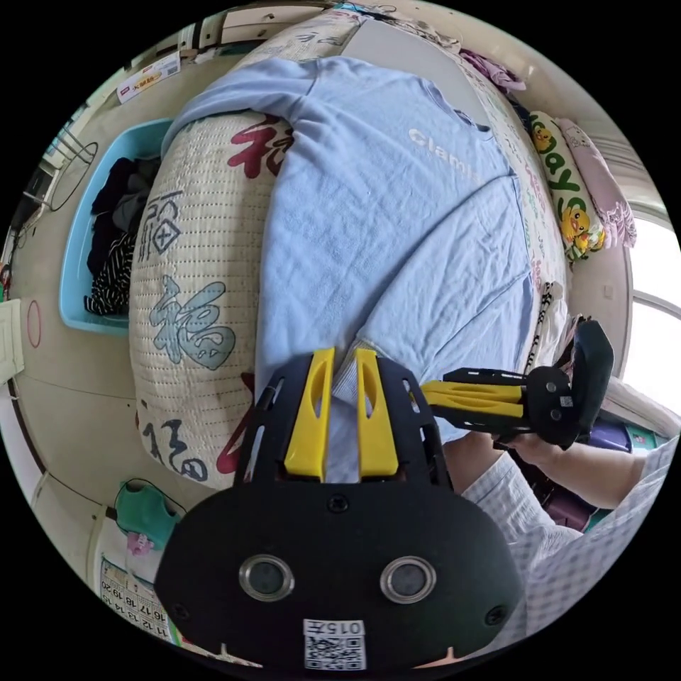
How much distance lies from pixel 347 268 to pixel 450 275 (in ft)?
0.543

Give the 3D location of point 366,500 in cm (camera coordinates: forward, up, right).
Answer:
(4.6, -4.4, 0.6)

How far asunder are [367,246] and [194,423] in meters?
0.277

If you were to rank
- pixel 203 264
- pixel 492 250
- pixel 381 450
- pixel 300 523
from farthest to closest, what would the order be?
1. pixel 492 250
2. pixel 203 264
3. pixel 381 450
4. pixel 300 523

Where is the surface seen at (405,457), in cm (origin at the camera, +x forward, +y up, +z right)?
(6.3, -4.0, 2.2)

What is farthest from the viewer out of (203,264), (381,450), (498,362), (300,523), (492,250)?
(498,362)

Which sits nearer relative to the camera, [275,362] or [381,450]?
[381,450]

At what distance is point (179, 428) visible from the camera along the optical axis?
16.9cm

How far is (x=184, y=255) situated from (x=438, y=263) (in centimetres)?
30.9

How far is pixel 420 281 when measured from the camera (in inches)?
9.39

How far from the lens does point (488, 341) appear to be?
13.17 inches

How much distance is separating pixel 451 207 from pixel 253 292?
313 mm

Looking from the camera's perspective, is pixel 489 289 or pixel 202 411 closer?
pixel 202 411

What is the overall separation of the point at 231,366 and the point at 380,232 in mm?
223

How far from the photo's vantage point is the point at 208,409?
0.600ft

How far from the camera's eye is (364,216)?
19.2 centimetres

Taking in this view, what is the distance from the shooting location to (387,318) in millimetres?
229

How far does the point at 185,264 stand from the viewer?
151mm

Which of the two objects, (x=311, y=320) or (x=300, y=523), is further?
(x=311, y=320)

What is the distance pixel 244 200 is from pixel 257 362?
0.172m

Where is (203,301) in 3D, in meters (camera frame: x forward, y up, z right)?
(0.166, 0.045, -0.140)

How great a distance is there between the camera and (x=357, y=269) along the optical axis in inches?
7.96

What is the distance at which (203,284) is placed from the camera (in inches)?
6.42
